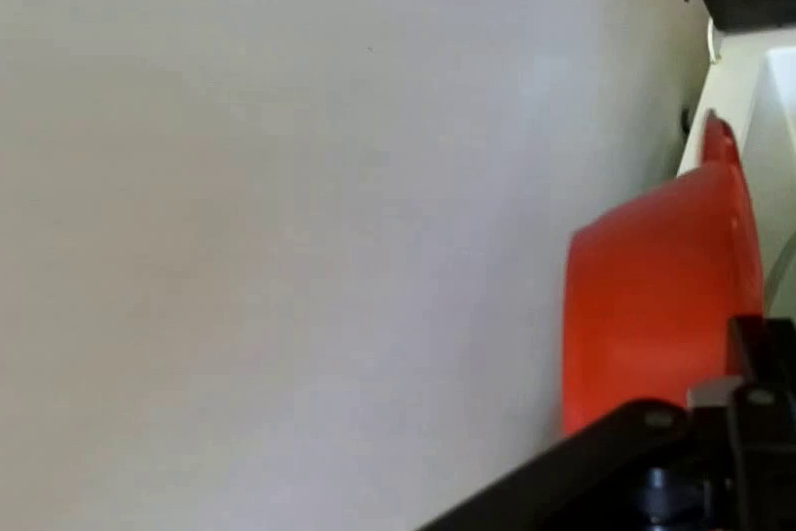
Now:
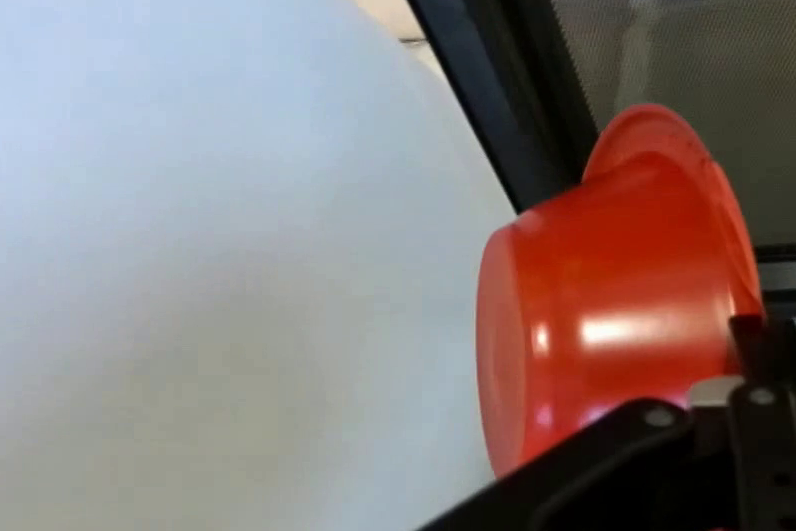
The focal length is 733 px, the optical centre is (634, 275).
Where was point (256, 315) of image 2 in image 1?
out of view
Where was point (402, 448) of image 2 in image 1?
[427, 228]
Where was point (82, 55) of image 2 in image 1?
out of view
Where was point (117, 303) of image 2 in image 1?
out of view
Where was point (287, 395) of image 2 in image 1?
[152, 154]
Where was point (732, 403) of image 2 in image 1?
on the gripper
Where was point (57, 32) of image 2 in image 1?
out of view
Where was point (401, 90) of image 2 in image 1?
out of view
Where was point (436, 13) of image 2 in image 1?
out of view
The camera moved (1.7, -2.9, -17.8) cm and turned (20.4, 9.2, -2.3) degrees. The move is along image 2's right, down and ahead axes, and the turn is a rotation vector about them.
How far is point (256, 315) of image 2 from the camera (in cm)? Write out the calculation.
Same point in image 1: out of view, so can't triangulate
Estimated depth ≈ 31.6 cm
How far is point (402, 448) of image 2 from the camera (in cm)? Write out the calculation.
Same point in image 1: (427, 228)
Lens distortion: small
With the camera's turn undone = (427, 228) rotated by (-20.4, -9.2, 2.3) degrees = (276, 489)
Parallax in x = 276 − 402 = -126 px
Pixels from centre = 276 − 634 = -358 px
Depth = (focal length × move right − pixels from centre × move ahead) ÷ parallax = (733 × 1.7 − (-358) × (-17.8)) ÷ (-126) = (1246.1 − 6372.4) ÷ (-126) = -5126.3 ÷ (-126) = 40.7 cm
